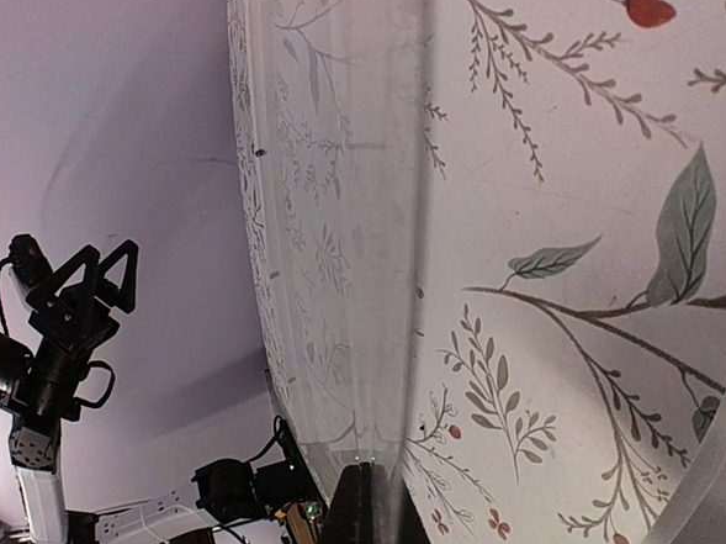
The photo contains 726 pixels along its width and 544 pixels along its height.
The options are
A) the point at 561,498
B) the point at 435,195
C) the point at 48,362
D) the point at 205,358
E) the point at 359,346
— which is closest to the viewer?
the point at 561,498

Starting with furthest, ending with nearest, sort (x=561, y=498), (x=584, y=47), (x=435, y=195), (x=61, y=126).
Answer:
(x=61, y=126)
(x=435, y=195)
(x=561, y=498)
(x=584, y=47)

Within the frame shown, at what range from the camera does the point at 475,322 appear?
0.394ft

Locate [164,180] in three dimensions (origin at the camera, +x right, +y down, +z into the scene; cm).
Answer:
(-28.4, -13.0, 54.7)

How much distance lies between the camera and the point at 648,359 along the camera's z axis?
0.219 feet

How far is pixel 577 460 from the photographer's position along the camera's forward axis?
0.088m

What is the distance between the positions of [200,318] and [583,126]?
656 mm

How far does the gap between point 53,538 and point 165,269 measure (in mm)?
442

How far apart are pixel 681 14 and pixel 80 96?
626 millimetres

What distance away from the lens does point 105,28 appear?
0.430 metres

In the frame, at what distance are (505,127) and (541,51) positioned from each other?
0.069ft

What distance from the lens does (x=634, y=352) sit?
2.75 inches

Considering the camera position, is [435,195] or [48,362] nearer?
[435,195]

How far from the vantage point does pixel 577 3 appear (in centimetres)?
6.2

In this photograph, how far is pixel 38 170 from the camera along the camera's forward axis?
456 millimetres

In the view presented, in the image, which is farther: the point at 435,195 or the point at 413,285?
the point at 413,285

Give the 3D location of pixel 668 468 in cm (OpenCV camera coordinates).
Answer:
(6.1, 4.0, 6.3)

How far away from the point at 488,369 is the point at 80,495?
0.918 meters

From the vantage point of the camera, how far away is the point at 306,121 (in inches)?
8.79

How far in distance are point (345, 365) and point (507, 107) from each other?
0.634 ft

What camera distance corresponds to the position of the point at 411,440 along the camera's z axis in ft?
0.596

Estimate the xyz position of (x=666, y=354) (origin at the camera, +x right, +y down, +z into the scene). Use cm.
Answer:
(5.6, 1.5, 6.3)

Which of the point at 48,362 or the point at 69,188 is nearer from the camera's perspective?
the point at 48,362
